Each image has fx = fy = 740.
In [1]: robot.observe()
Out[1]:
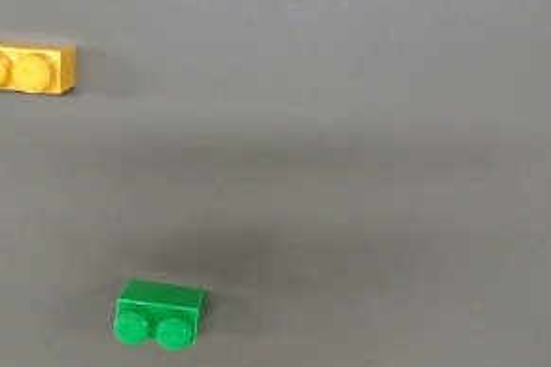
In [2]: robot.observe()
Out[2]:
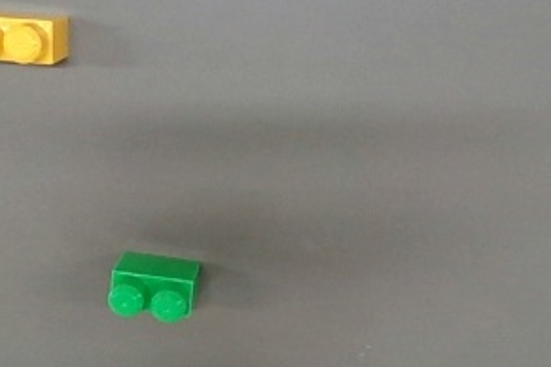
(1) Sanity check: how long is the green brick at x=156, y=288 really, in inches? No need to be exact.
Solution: 3in.
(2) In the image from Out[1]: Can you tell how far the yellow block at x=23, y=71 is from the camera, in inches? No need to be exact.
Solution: 20in.
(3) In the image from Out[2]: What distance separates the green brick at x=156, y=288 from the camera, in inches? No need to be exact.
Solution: 21in.
